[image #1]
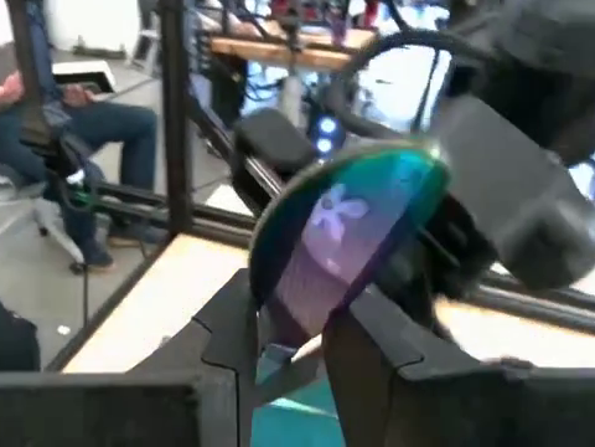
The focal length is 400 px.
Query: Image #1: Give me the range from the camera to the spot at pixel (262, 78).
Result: 2.517 meters
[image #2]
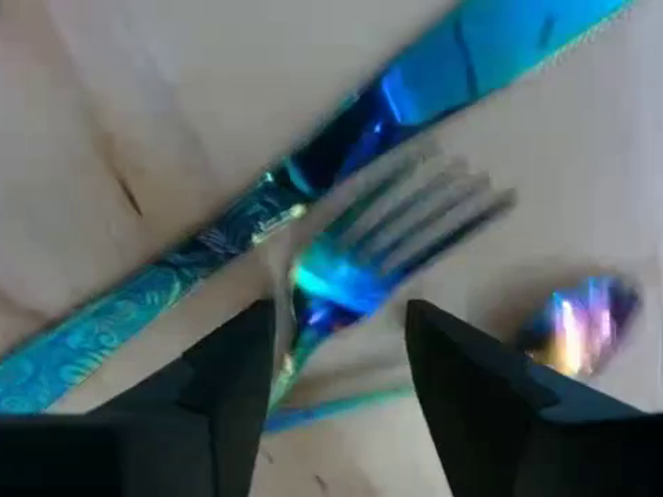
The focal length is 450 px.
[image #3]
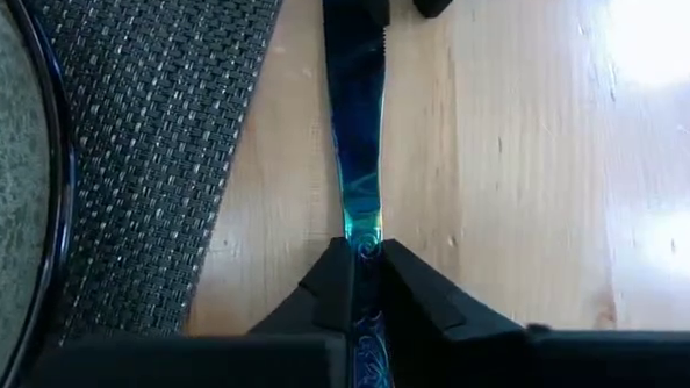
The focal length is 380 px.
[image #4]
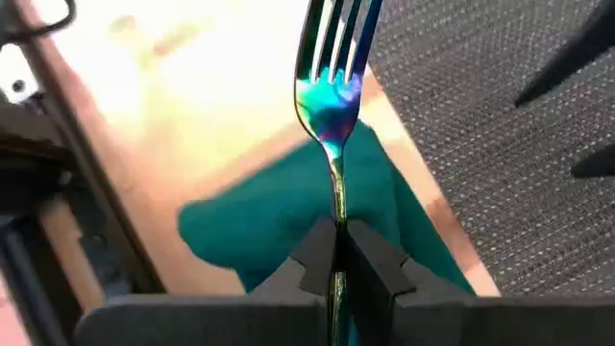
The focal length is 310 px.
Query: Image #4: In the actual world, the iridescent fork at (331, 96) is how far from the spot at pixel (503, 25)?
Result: 0.172 meters
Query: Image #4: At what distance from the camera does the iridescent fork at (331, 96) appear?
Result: 0.100 meters
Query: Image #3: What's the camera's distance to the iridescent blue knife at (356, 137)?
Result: 0.097 meters
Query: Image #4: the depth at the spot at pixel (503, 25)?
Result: 0.201 meters
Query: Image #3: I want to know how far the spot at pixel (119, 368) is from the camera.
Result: 0.034 meters
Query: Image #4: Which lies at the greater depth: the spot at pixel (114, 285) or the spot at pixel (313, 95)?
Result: the spot at pixel (114, 285)
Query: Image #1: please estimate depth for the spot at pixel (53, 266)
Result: 1.475 meters
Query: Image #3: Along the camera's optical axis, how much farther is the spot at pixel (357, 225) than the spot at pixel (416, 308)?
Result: 0.030 meters
